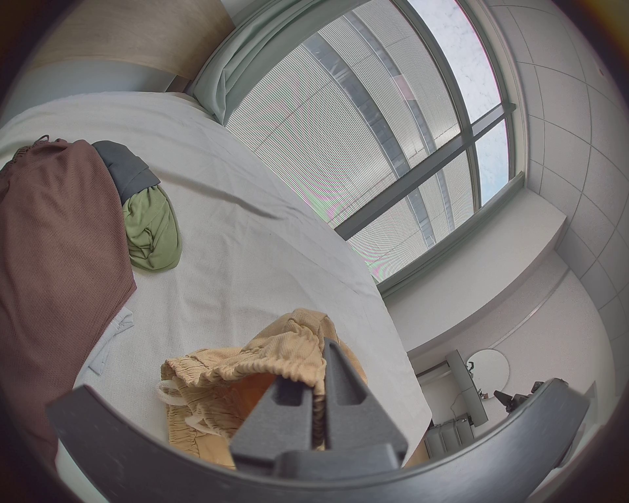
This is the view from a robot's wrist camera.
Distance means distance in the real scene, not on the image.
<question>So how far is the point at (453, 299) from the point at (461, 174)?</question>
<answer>1321 mm</answer>
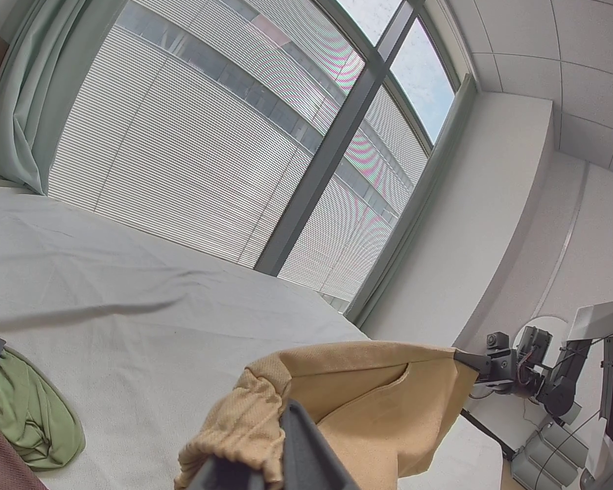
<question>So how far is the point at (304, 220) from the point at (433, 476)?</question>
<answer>1358 mm</answer>
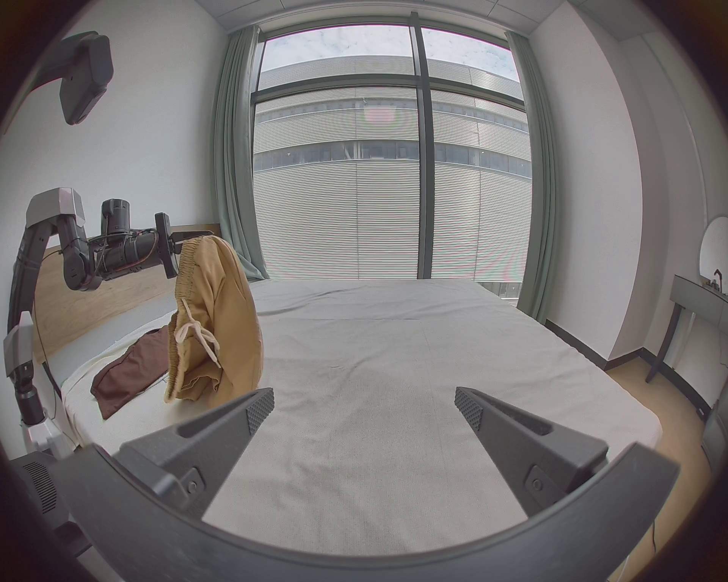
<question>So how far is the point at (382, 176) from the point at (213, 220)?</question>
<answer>1379 mm</answer>
